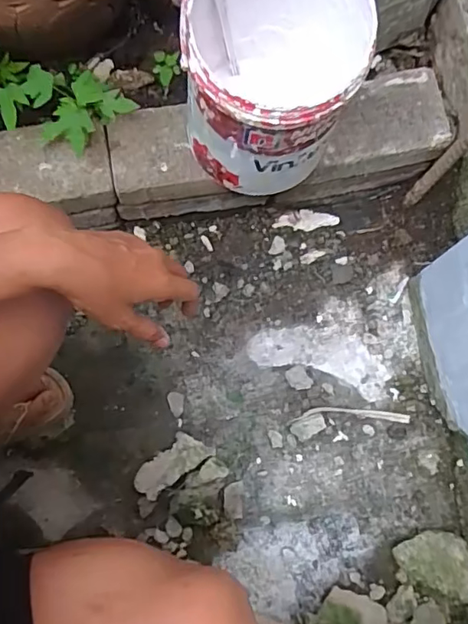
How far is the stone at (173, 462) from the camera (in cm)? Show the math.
Edges: (136, 492), (201, 441)
True size ≈ 10.5 cm
Apparent size = sqrt((201 - 136)^2 + (492 - 441)^2) = 83 px
Focal length ≈ 530 px
Depth = focal length * true size / apparent size = 530 * 10.5 / 83 = 67.0 cm
